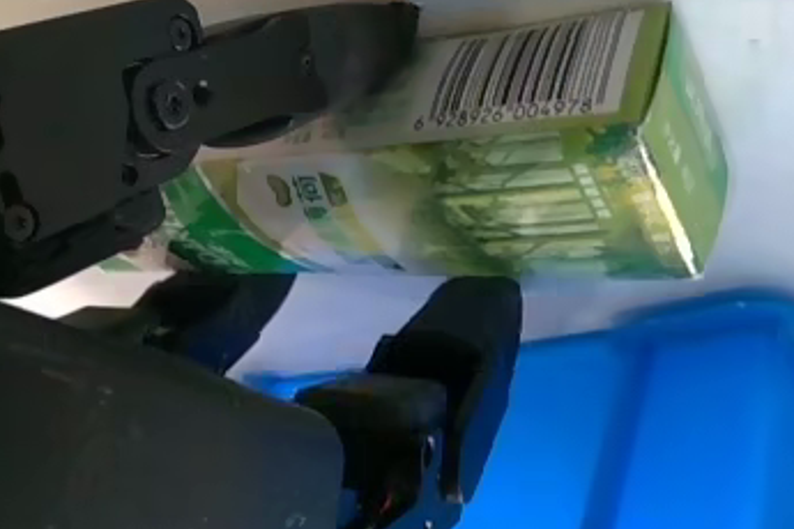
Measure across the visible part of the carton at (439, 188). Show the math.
Real size ≈ 4.1 cm
Edge pixels: (439, 37), (439, 274)
Apparent size = 274 - 37 = 237 px
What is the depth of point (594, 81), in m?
0.12
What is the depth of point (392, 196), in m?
0.15
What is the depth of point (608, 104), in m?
0.12
